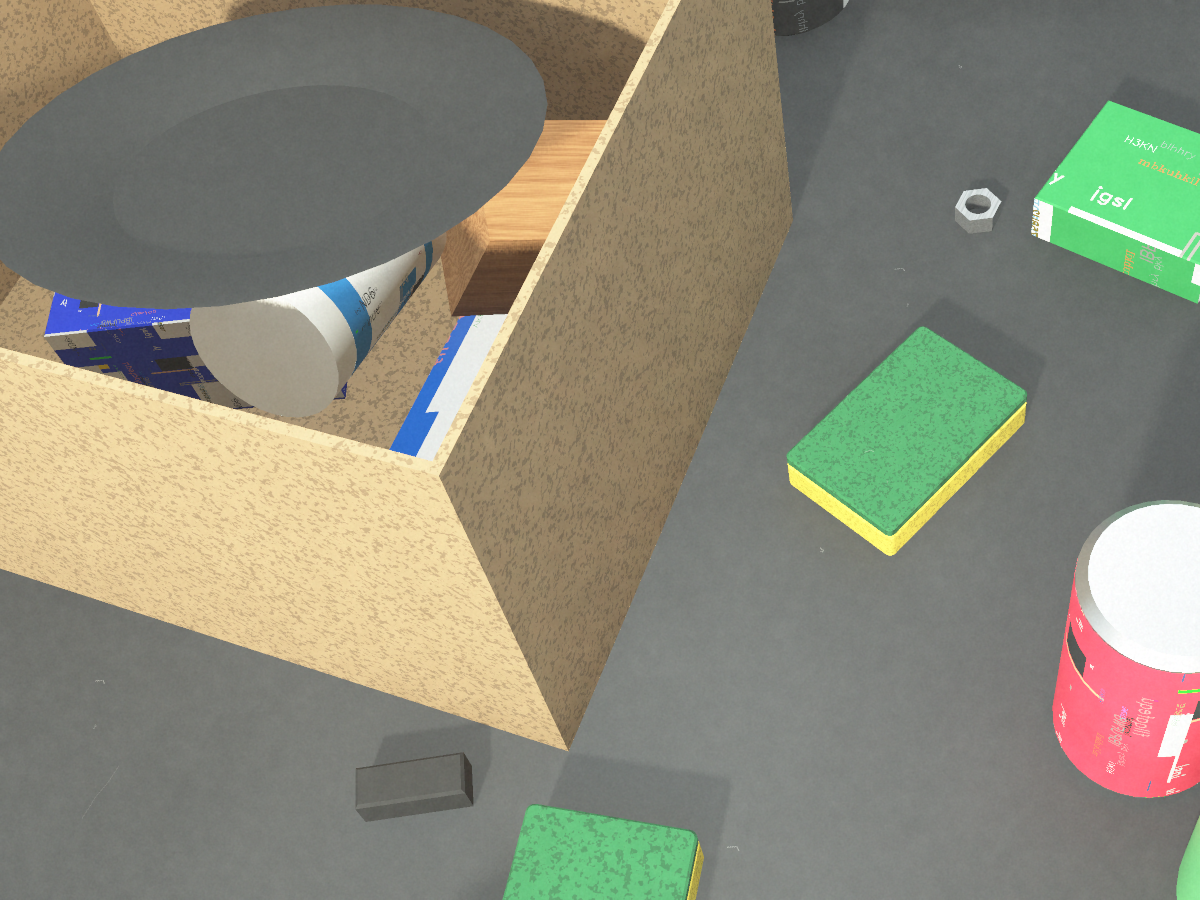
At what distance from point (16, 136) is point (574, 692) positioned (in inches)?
12.99

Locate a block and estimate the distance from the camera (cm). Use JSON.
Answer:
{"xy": [413, 787], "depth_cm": 65.9}

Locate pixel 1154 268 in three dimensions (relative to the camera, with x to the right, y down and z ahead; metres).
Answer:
(0.257, -0.084, 0.743)

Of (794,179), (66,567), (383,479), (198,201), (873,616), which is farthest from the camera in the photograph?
(794,179)

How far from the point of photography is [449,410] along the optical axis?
720 millimetres

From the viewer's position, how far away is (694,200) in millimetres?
660

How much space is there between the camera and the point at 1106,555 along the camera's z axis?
549 millimetres

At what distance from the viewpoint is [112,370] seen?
2.535ft

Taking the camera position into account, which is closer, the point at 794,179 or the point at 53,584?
the point at 53,584

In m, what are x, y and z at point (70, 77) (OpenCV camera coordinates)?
(-0.289, -0.204, 0.877)

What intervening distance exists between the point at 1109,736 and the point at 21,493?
0.442m

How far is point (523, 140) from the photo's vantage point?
62.4 cm

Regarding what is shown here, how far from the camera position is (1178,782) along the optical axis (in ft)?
1.996

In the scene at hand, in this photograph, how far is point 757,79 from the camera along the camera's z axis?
0.701 m

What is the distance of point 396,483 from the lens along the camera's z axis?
20.09 inches

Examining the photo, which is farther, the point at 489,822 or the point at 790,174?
the point at 790,174

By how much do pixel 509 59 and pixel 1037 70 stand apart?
12.40 inches

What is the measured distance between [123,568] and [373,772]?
144 mm

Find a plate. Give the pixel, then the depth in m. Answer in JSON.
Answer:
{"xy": [266, 156], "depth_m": 0.664}
